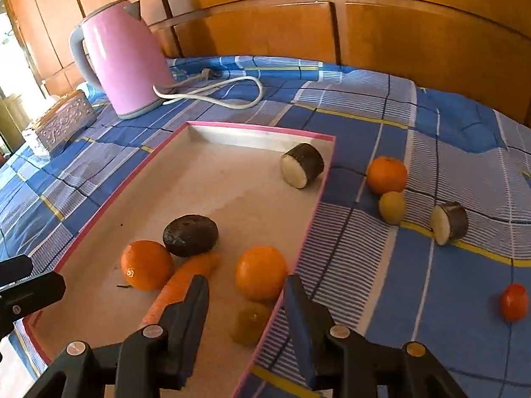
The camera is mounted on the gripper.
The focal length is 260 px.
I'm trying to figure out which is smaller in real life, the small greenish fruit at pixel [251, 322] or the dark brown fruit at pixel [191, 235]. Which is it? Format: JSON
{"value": "small greenish fruit"}

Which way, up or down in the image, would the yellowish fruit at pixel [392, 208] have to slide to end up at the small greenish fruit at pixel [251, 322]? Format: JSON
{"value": "down"}

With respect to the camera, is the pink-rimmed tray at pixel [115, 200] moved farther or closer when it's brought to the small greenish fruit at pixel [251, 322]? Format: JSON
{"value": "closer"}

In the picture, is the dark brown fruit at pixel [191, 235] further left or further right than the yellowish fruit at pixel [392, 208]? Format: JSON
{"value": "left"}

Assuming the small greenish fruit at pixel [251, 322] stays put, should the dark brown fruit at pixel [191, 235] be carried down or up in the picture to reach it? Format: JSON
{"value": "down"}

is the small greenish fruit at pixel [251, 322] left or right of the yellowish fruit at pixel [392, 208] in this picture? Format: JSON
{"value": "left"}

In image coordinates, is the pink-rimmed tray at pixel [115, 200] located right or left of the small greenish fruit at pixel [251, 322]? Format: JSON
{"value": "left"}

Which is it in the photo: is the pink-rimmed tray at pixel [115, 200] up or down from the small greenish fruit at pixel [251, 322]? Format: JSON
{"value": "up"}

